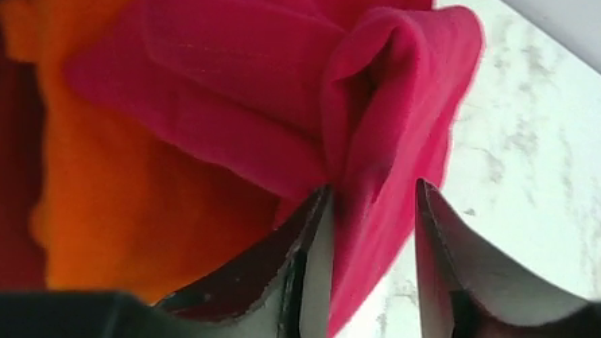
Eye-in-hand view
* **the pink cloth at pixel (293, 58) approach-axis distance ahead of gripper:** 5cm
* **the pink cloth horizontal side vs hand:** left
